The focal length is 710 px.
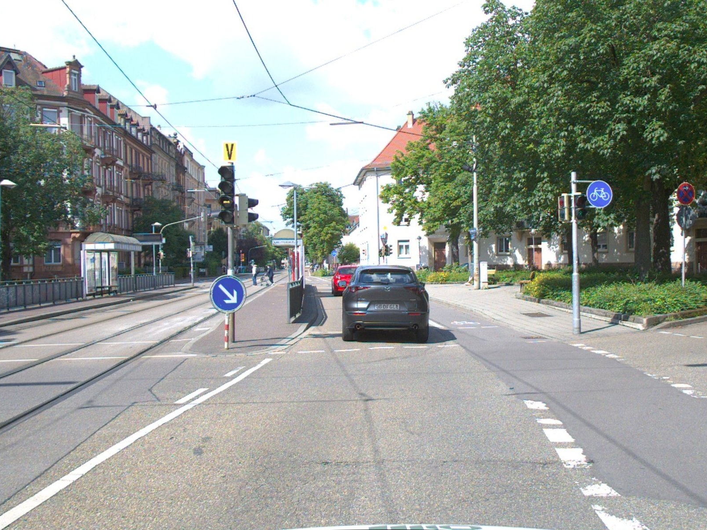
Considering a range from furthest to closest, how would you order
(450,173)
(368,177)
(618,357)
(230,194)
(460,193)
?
(368,177)
(450,173)
(460,193)
(230,194)
(618,357)

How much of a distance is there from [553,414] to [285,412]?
2782 mm

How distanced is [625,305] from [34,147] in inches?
1478

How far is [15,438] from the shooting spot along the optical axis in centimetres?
660

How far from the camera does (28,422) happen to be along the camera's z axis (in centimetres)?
720

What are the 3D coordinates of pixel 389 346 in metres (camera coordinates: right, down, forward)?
(0.68, 1.47, 13.41)

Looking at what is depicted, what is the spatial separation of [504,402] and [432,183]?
50.9 metres

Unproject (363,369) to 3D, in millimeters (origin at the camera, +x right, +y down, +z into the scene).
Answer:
(146, 1467, 10557)

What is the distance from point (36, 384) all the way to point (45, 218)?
42.5m

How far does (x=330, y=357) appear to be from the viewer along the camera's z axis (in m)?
12.0

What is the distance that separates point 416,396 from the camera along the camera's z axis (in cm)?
839

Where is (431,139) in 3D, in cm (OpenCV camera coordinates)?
(681, -1032, 6148)

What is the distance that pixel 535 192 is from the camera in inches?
841

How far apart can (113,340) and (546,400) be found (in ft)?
33.8

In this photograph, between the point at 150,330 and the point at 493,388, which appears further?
the point at 150,330

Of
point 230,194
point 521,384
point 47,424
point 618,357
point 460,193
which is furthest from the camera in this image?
point 460,193

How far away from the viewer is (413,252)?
68329 mm

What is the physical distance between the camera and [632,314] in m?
17.2

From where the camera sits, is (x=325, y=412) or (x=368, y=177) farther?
(x=368, y=177)

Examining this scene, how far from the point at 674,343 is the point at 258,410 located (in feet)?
28.1

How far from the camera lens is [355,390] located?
8.81 metres

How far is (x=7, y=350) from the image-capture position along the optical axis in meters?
14.1

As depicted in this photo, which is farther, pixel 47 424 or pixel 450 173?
pixel 450 173
